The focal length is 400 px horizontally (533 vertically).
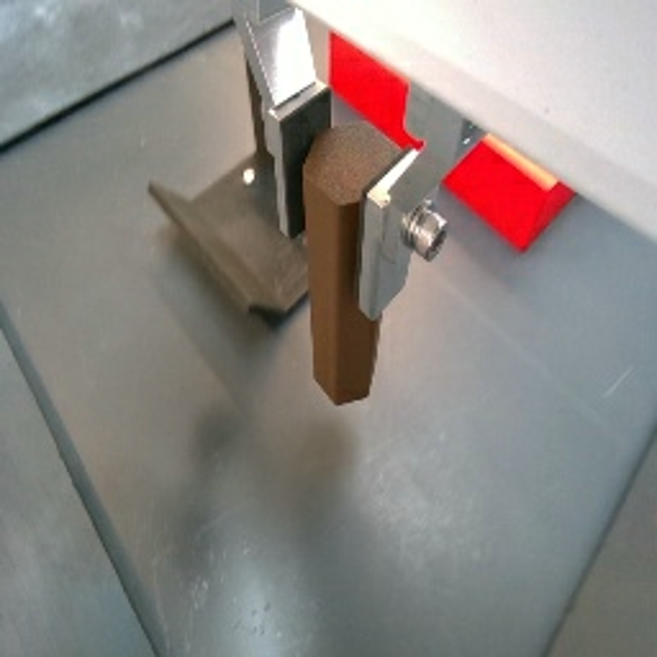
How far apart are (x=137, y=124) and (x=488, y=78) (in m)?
0.40

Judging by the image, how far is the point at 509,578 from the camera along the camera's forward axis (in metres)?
0.21

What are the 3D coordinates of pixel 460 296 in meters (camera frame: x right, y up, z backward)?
(0.102, 0.017, -0.292)

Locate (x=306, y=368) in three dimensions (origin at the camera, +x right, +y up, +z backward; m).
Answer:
(-0.010, -0.020, -0.268)

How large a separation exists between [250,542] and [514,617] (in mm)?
141

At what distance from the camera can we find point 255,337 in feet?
0.91

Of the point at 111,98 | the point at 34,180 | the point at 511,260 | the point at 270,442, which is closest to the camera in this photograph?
the point at 270,442

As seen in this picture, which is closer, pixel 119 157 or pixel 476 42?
pixel 476 42

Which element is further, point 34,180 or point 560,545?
point 34,180

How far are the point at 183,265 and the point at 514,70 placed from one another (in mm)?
279

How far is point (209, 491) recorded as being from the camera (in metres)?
0.23

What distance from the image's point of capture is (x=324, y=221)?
0.13m

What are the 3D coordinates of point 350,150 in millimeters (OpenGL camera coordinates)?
(10, 45, -135)

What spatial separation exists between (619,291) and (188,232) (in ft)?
1.03

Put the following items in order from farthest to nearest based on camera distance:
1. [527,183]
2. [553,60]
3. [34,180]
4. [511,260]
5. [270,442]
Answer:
[34,180], [511,260], [527,183], [270,442], [553,60]

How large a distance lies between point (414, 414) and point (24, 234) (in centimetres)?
32.4

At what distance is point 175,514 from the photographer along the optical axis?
0.746 ft

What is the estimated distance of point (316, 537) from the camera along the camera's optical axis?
0.22 m

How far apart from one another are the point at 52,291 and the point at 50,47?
210 millimetres

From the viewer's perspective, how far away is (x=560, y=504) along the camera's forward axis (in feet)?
0.75

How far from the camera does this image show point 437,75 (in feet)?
0.25

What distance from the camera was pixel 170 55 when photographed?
436mm

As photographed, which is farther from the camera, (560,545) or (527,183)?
(527,183)
